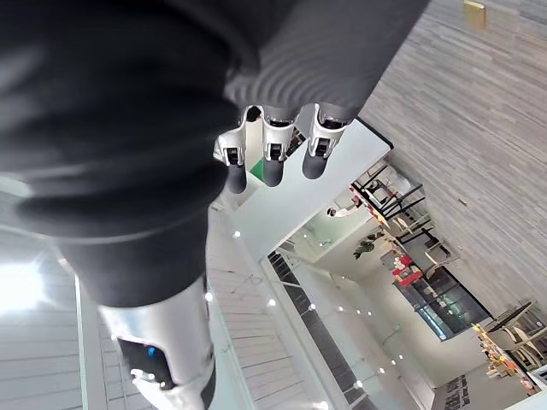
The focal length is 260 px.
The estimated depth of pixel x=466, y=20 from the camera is 98.5 centimeters.
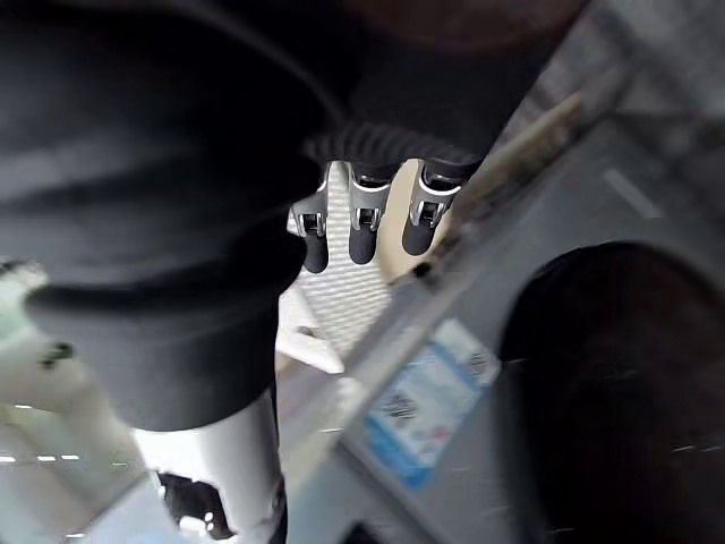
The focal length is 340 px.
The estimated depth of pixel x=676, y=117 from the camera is 46.6 centimeters.
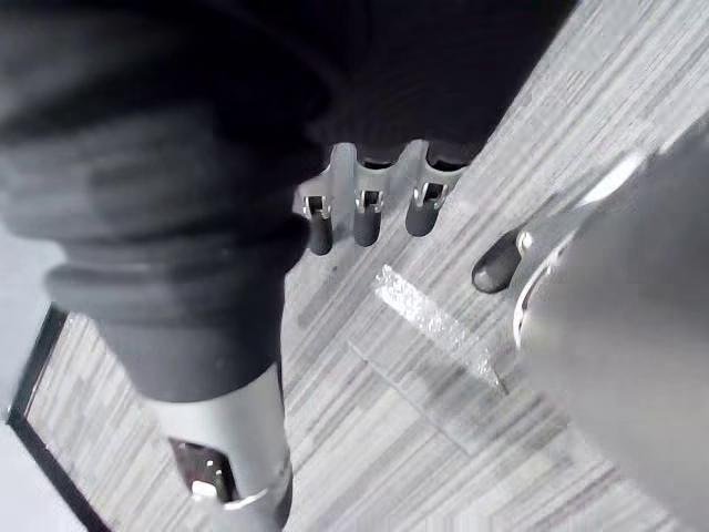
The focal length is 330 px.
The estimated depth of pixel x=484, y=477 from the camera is 51.6 centimeters.
